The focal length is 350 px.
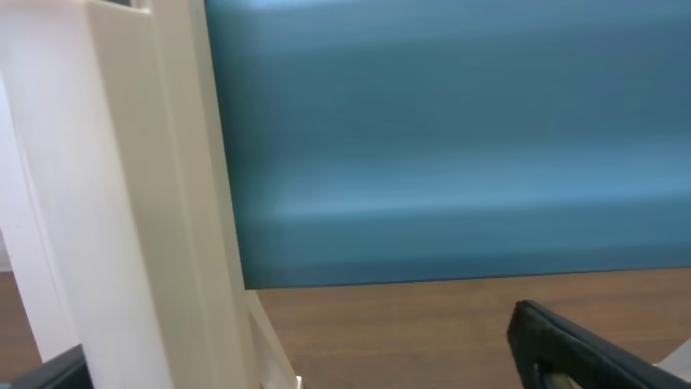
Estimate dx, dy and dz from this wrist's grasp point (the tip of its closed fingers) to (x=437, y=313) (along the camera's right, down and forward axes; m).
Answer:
(0.092, 0.083, 0.243)

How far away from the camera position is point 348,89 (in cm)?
7.5

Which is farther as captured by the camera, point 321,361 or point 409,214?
point 321,361

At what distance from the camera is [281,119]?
0.252ft

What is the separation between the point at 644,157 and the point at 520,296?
31.6cm

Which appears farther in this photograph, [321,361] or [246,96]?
[321,361]

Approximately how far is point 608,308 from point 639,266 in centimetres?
31.6

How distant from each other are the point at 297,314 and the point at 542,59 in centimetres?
33.5

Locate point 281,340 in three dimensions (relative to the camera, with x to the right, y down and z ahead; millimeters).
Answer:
(-58, 136, 333)

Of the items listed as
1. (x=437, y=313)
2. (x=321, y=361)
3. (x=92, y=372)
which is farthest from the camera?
(x=437, y=313)

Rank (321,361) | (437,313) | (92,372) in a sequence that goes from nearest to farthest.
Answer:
(92,372) → (321,361) → (437,313)

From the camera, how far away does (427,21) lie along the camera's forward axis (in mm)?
70

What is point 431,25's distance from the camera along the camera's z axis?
7.0 cm

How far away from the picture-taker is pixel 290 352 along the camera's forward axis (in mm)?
320

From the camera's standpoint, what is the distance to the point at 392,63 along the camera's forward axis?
7.3 centimetres

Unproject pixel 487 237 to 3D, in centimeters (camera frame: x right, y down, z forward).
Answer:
(3.3, 0.9, 8.1)

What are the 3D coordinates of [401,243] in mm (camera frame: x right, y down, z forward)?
(13, 11, 82)

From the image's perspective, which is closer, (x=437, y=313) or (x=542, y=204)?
(x=542, y=204)

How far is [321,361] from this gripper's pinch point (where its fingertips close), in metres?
0.239

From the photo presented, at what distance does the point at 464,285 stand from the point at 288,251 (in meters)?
0.330

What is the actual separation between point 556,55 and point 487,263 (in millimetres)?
46

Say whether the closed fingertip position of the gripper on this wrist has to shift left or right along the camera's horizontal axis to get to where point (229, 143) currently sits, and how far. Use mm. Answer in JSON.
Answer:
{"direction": "left", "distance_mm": 26}

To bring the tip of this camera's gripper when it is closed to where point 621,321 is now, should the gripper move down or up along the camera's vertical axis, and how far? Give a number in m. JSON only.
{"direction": "down", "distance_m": 0.081}

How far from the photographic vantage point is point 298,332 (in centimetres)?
34.0

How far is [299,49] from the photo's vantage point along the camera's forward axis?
7.3 centimetres

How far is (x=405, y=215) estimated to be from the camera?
0.265ft

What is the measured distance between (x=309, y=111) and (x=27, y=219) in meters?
0.069
